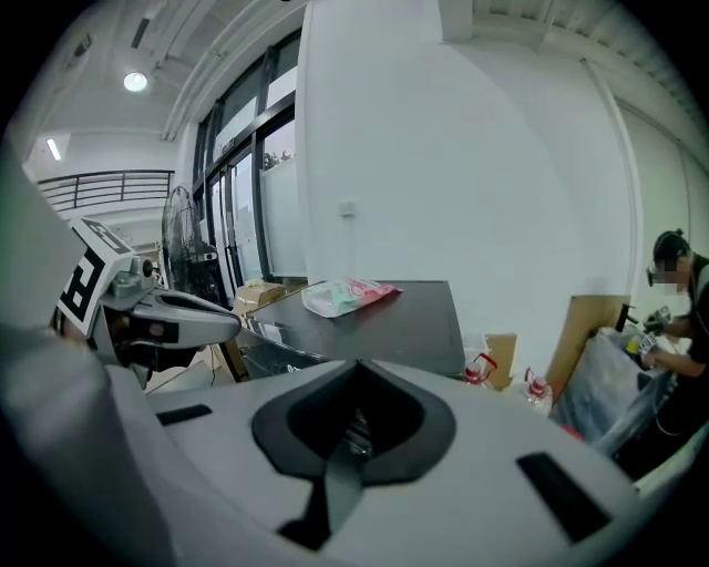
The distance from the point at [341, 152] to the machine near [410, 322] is 109 centimeters.
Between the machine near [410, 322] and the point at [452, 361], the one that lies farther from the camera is the machine near [410, 322].
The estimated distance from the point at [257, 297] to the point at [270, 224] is 91 centimeters.
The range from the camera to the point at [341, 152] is 90 centimeters.
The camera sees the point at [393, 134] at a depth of 75 centimeters.
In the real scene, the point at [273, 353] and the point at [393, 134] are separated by 113 centimeters, point to point.
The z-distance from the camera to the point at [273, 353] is 32 centimeters.
